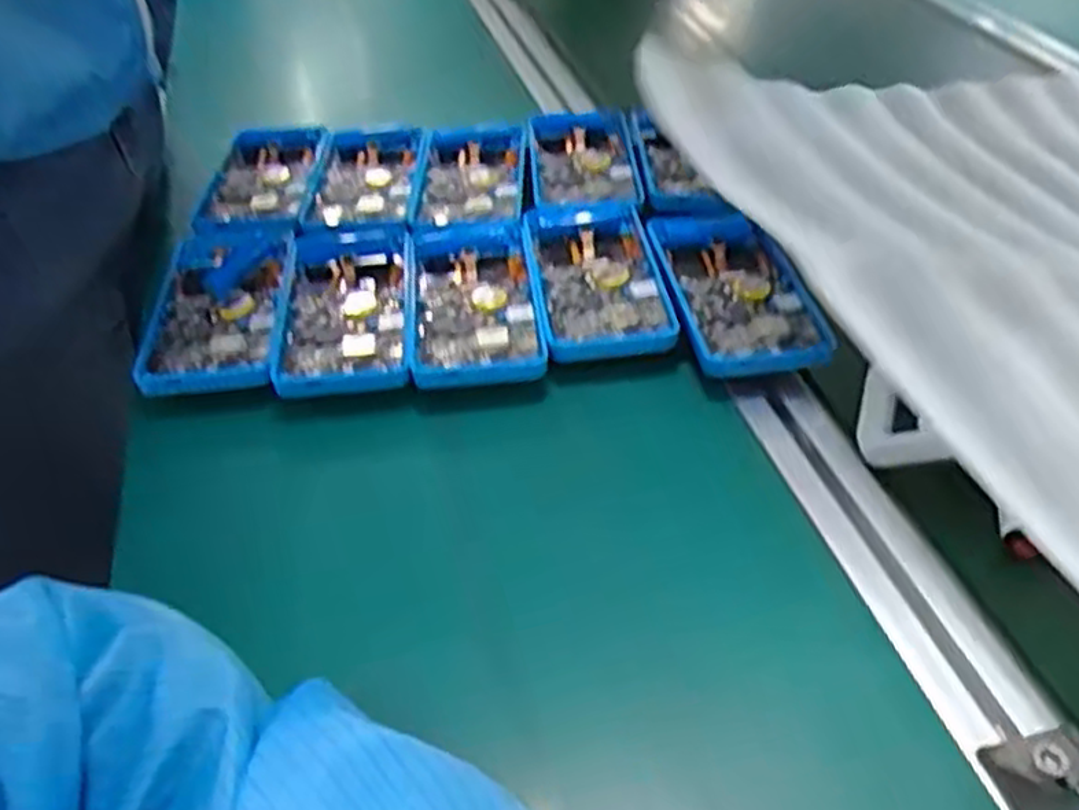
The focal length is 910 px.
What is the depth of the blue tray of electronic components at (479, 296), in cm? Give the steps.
Opposite edges: (480, 225), (480, 387)
Real size ≈ 9.1 cm
Size in pixels = 387 - 225 = 162 px
Distance = focal length × real size / size in pixels = 910 × 9.1 / 162 = 51.1 cm
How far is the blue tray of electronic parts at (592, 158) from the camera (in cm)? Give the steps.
Opposite edges: (532, 166), (636, 166)
Real size ≈ 7.3 cm
Size in pixels = 636 - 532 = 104 px
Distance = focal length × real size / size in pixels = 910 × 7.3 / 104 = 63.9 cm
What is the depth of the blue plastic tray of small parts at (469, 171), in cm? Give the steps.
Opposite edges: (422, 177), (524, 177)
Real size ≈ 7.0 cm
Size in pixels = 524 - 422 = 102 px
Distance = focal length × real size / size in pixels = 910 × 7.0 / 102 = 62.5 cm
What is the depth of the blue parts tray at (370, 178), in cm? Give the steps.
Opposite edges: (301, 226), (422, 131)
Real size ≈ 10.6 cm
Size in pixels = √((422 - 301)² + (226 - 131)²) = 154 px
Distance = focal length × real size / size in pixels = 910 × 10.6 / 154 = 62.6 cm
